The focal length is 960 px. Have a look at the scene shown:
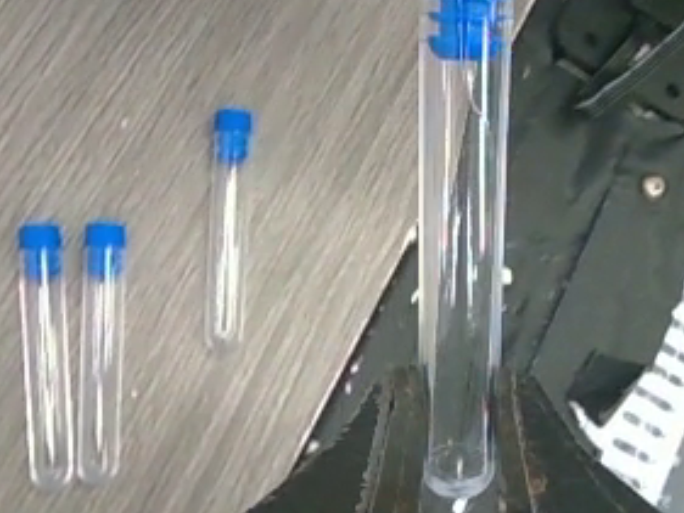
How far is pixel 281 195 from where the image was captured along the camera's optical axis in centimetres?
34.9

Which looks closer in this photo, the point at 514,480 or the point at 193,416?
the point at 514,480

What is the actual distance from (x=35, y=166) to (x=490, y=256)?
236 mm

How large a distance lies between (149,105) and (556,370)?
17.5 centimetres

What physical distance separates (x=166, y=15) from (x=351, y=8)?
68 millimetres

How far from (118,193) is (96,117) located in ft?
0.09

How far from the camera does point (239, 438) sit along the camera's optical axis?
1.080ft

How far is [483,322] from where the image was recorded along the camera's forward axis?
0.457ft

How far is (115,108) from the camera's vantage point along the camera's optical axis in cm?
34.5

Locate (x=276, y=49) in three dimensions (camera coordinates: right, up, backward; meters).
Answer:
(-0.023, 0.076, -0.360)

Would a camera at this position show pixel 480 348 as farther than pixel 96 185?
No

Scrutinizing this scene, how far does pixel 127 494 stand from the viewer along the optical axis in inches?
12.57

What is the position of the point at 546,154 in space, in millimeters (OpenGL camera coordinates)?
(81, 40, -371)

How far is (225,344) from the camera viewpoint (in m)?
0.34

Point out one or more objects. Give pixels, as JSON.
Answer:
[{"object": "thin clear blue-capped tube", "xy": [463, 217]}]

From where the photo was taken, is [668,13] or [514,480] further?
[668,13]

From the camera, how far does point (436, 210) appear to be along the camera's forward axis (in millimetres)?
136

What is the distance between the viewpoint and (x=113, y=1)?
0.35 meters
